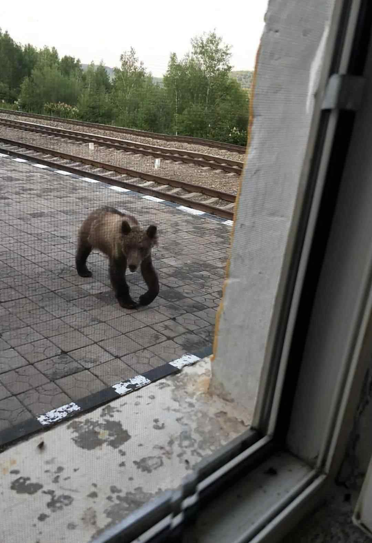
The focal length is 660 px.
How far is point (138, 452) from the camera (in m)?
2.96
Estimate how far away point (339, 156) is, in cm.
267.6
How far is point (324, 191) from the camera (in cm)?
270.0
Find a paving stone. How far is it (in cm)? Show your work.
Pixel: (44, 398)
Endpoints: (19, 400), (68, 396)
Apparent size = sqrt((68 - 19)^2 + (400 - 396)^2) = 49 px
True size ≈ 33.8 cm
Distance from the camera = focal length * true size / apparent size = 660 * 33.8 / 49 = 455.3 cm
